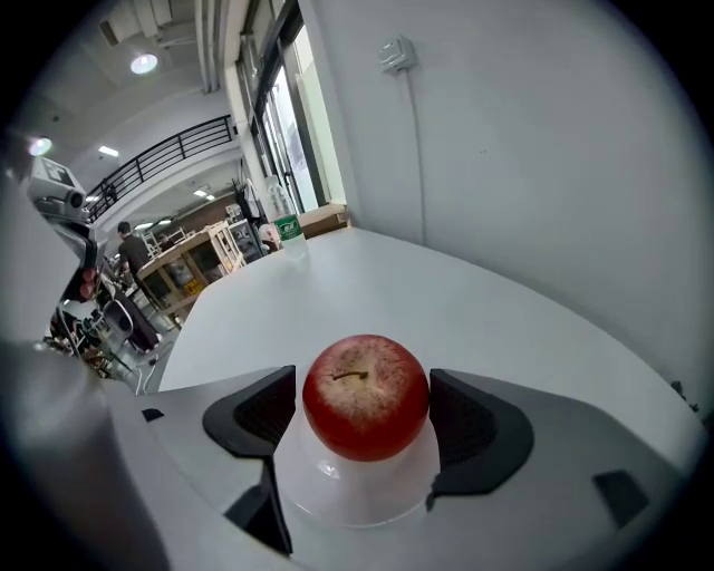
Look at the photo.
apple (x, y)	(367, 396)
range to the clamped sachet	no clamped sachet in this image
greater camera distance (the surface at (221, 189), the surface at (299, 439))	the surface at (221, 189)
